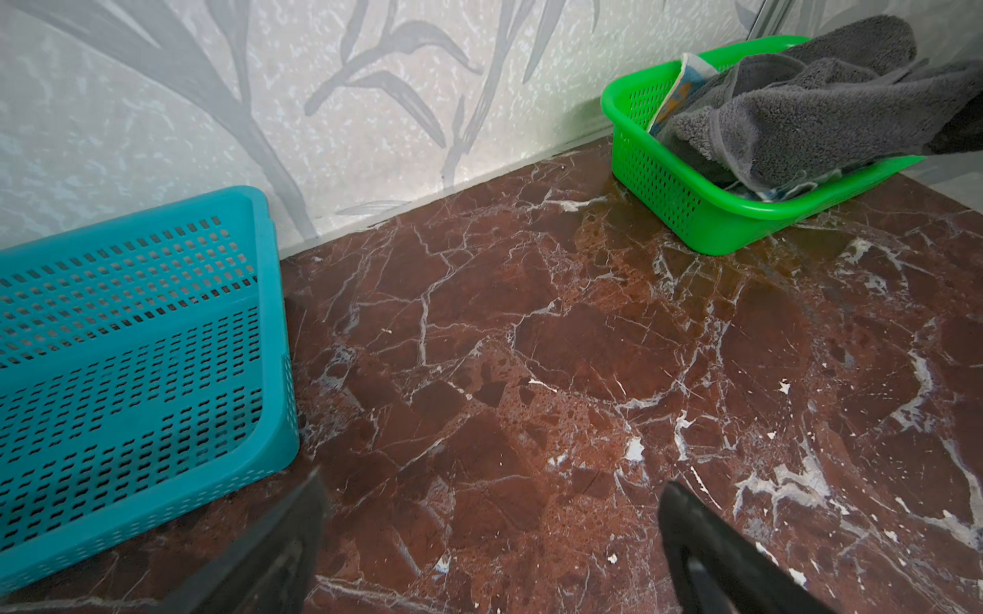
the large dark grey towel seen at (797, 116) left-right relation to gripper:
Right.
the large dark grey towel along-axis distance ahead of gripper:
262 mm.
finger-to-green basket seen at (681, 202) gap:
392 mm.
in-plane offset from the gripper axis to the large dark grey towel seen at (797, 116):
264 mm to the right and 90 mm up.
